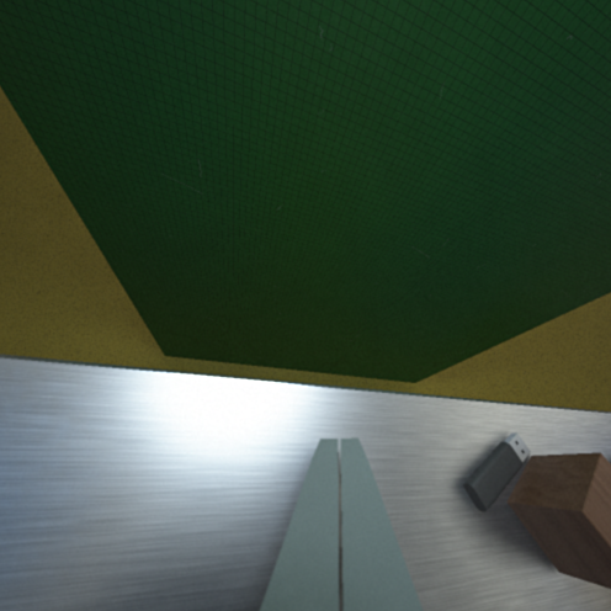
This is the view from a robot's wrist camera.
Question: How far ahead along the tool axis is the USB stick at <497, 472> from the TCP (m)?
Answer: 0.018 meters

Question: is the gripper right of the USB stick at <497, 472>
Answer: no

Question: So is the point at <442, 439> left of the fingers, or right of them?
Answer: right

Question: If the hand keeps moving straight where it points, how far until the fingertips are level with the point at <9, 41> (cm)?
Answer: 19.2 centimeters

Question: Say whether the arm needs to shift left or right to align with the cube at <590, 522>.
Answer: right

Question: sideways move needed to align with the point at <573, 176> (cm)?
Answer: 29.8 centimeters to the right

